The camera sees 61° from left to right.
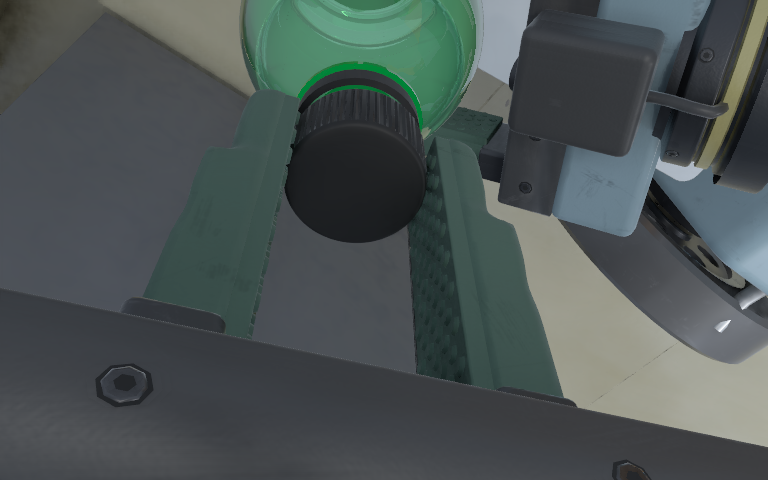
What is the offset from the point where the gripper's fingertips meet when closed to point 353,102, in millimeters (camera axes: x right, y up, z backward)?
(0, 9, 14)

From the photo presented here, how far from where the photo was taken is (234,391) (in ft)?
0.199

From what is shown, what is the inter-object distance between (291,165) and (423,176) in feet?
0.090

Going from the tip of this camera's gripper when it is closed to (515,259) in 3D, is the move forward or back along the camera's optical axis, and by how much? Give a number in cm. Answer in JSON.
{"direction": "back", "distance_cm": 3.5}

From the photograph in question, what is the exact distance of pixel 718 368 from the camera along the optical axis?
1.244m

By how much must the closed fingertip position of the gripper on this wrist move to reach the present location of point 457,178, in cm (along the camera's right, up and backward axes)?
(2.1, -0.7, 1.7)

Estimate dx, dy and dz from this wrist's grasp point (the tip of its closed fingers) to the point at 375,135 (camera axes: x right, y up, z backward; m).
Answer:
(0.005, 0.001, 0.019)

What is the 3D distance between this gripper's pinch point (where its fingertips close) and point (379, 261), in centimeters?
66.2

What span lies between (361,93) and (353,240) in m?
0.032

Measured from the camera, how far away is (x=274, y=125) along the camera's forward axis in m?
0.128

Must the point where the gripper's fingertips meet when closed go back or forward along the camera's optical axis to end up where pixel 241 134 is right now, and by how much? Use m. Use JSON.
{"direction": "back", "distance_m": 0.027}

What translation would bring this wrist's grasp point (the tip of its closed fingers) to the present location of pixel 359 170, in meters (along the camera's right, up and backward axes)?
(0.001, -0.005, 0.015)

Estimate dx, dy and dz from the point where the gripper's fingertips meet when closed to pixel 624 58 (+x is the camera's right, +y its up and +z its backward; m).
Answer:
(0.068, 0.027, -0.018)

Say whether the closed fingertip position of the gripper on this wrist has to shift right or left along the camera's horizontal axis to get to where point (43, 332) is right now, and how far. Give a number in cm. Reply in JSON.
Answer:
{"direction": "left", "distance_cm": 2.5}

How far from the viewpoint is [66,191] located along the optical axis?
570mm

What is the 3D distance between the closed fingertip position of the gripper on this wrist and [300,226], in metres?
0.611

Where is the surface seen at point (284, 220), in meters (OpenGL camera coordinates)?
(-0.113, 0.022, -0.744)

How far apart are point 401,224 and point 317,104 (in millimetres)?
32

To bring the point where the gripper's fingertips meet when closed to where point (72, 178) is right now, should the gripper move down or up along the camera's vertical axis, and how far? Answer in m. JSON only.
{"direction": "up", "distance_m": 0.035}

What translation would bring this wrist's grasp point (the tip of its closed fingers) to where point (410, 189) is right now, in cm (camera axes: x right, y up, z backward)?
(1.2, -0.9, 1.2)
